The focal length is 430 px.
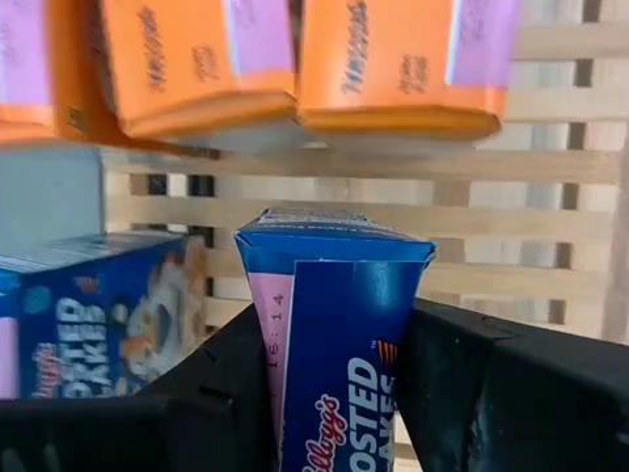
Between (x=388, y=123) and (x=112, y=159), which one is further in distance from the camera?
(x=112, y=159)

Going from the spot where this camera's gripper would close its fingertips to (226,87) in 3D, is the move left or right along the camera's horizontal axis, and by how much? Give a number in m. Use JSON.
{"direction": "left", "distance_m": 0.022}

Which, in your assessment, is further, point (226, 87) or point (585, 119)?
point (585, 119)

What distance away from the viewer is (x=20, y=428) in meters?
0.034

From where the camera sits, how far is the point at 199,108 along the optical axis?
9.5 cm

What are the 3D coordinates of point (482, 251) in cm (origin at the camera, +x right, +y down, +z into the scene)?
(7.9, 0.7, 20.6)

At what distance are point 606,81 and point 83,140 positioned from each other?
0.690 ft

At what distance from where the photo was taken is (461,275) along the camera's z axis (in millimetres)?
208

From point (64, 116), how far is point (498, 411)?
0.369 ft

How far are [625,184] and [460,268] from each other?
235mm

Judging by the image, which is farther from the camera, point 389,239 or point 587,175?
point 587,175

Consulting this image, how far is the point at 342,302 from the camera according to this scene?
0.078 metres

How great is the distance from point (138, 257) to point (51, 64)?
3.19 inches

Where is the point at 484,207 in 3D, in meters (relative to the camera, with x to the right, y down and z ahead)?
(0.079, -0.013, 0.204)

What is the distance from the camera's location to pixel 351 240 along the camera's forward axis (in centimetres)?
7.8

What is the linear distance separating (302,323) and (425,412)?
0.090ft

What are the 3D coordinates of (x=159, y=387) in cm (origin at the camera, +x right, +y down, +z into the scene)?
(-2.3, 2.2, 6.0)

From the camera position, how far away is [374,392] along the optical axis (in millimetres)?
80

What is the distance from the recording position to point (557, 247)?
0.663 ft

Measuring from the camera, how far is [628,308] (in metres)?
0.361

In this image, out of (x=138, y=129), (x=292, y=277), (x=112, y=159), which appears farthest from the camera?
(x=112, y=159)

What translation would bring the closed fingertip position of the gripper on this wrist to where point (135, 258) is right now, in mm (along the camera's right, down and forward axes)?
(-73, -11, 51)

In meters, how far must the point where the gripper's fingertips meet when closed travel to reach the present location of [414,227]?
0.112

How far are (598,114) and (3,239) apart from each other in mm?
1690

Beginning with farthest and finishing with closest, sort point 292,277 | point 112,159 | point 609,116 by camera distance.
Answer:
1. point 112,159
2. point 609,116
3. point 292,277

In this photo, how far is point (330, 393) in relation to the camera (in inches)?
3.10

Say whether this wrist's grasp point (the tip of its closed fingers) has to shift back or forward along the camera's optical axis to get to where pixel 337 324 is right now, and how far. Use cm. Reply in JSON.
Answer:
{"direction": "back", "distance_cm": 3.2}
